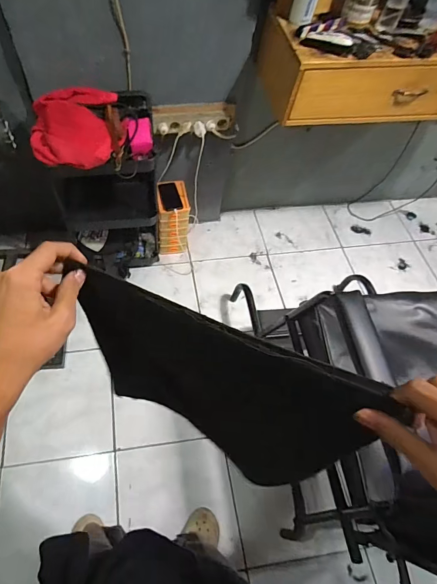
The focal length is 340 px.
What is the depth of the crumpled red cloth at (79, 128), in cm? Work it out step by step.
Opposite edges: (29, 140), (111, 140)
Actual size: about 25.0 cm
Apparent size = 111 - 29 = 82 px
Distance = focal length * actual size / apparent size = 340 * 25.0 / 82 = 103.7 cm
